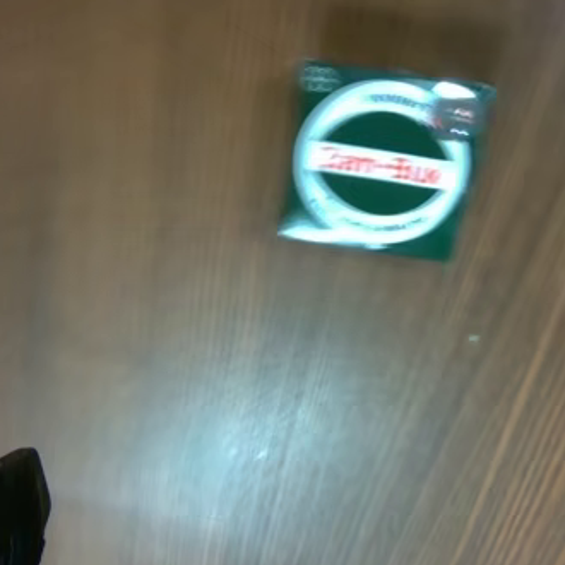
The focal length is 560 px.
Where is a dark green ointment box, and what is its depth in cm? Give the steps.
Pixel: (391, 124)
Edges: (293, 148), (474, 174)
Span in pixels = √((474 - 293)² + (174 - 148)²) = 183 px
Physical span ≈ 6.3 cm
Depth = focal length × physical span / span in pixels = 560 × 6.3 / 183 = 19.3 cm
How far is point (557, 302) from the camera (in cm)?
22.7
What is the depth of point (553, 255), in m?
0.221
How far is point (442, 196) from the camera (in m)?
0.193
